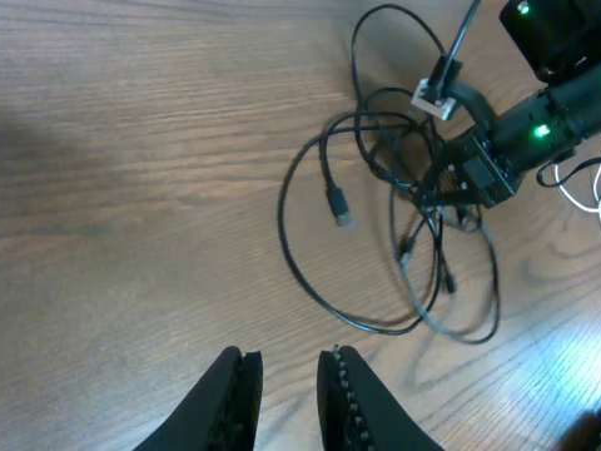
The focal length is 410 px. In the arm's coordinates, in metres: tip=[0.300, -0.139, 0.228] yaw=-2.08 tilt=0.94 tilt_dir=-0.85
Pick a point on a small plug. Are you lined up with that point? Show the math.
Small plug: pixel (339, 207)
Spot straight below the gripper: (152, 389)
Error right in the picture ≈ 0.157 m
Error up in the picture ≈ 0.174 m
Picture right, in the arm's axes = (cos(yaw), sin(yaw)) = (cos(-2.08), sin(-2.08)) = (-0.487, -0.873)
Picture up, in the arm's axes = (-sin(yaw), cos(yaw)) = (0.873, -0.487)
Move = error right · picture right + error up · picture up = 0.157 · (-0.487, -0.873) + 0.174 · (0.873, -0.487) = (0.075, -0.222) m
Goal = tip + move = (0.300, -0.139) + (0.075, -0.222) = (0.375, -0.361) m
Length of the move = √(0.075² + (-0.222)²) = 0.234 m
Lined up (within 0.02 m)? 0.234 ≥ 0.02, so no
